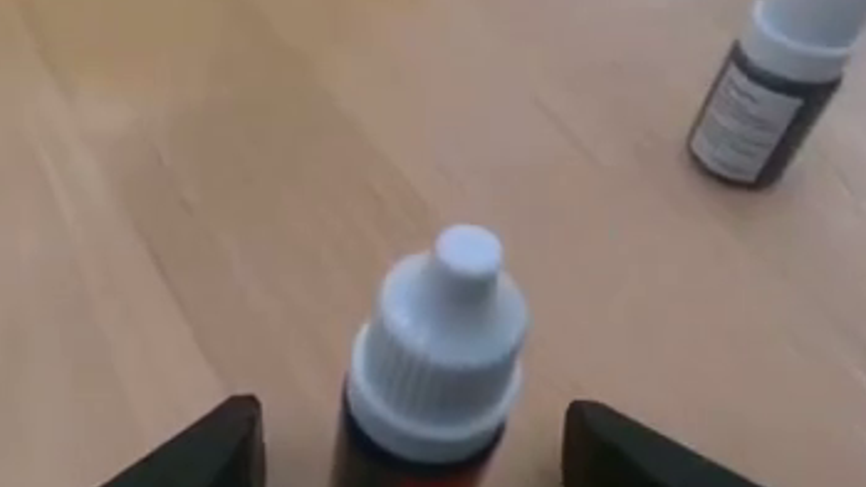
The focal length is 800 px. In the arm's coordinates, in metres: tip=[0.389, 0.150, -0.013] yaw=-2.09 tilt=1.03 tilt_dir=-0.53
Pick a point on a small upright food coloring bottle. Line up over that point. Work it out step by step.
Small upright food coloring bottle: at (421, 423)
Spot straight below the gripper: (425, 431)
Offset right in the picture ≈ -0.004 m
Offset up in the picture ≈ -0.016 m
Picture right, in the arm's axes = (cos(yaw), sin(yaw)) = (cos(-2.09), sin(-2.09)) = (-0.496, -0.868)
Picture up, in the arm's axes = (-sin(yaw), cos(yaw)) = (0.868, -0.496)
Move = offset right × picture right + offset up × picture up = -0.004 × (-0.496, -0.868) + (-0.016) × (0.868, -0.496) = (-0.012, 0.011) m
New position = tip + move = (0.389, 0.150) + (-0.012, 0.011) = (0.377, 0.161) m
Distance to move = √((-0.012)² + 0.011²) = 0.016 m
Lined up before moving (within 0.02 m)? 0.016 < 0.02, so yes
